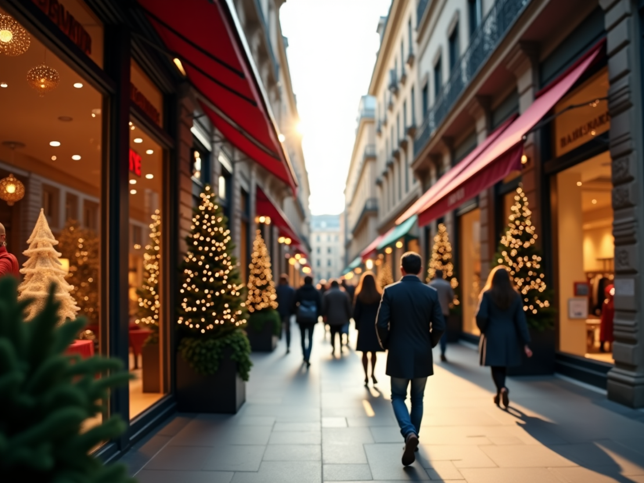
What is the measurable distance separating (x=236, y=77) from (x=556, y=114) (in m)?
4.97

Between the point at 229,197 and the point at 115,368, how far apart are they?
13.7 metres

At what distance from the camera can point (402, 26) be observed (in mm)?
32902

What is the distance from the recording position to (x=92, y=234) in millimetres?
8254

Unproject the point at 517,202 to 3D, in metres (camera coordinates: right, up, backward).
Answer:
(3.58, 0.71, -11.29)

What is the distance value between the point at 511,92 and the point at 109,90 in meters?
10.3

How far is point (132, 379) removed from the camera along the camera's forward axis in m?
2.02

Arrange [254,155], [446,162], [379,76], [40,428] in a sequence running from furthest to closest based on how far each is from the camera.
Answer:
[379,76] > [446,162] > [254,155] > [40,428]

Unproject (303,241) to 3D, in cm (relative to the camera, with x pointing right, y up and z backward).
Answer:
(-167, 3, -5769)

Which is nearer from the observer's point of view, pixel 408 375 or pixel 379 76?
pixel 408 375

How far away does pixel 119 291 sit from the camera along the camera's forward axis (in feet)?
20.2

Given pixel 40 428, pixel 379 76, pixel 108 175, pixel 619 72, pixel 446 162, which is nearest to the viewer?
pixel 40 428

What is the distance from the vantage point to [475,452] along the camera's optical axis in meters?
5.94

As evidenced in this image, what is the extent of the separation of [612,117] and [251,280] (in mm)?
9317

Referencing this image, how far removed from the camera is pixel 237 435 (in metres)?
6.75

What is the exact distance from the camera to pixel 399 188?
117ft

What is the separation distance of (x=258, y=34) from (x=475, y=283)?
1049cm

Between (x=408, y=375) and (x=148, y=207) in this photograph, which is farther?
(x=148, y=207)

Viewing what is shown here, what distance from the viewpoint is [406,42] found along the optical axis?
31.2 m

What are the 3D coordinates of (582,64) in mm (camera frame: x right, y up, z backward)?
(3873, 2635, -9125)

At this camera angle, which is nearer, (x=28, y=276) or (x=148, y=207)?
(x=28, y=276)

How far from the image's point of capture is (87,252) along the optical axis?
8.54m

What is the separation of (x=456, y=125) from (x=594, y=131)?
348 inches
